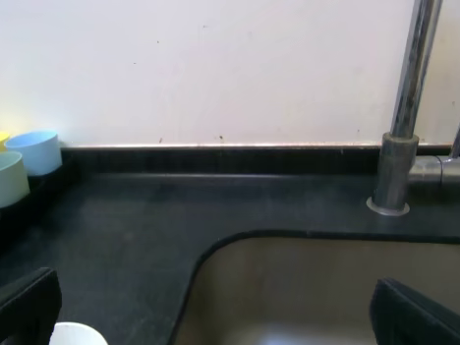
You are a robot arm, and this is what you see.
To place a caption next to the white cup at (79, 338) inside the gap between the white cup at (79, 338) and the gripper, should it sit to the right or left of the white cup at (79, 338)? Answer: right
Would it be wrong to deny that the white cup at (79, 338) is to the right of the faucet at (407, 108), from the camera's perspective? Answer: no
If the items were numbered upward starting from the bottom of the picture, which of the faucet at (407, 108) or the white cup at (79, 338) gets the larger number? Answer: the faucet
If you swept your eyes down from the top edge of the picture, which of the faucet at (407, 108) or the white cup at (79, 338) would you come to first? Answer: the faucet
Pulling the faucet at (407, 108) toward the side edge of the photo it's closest to: right or left? Answer: right
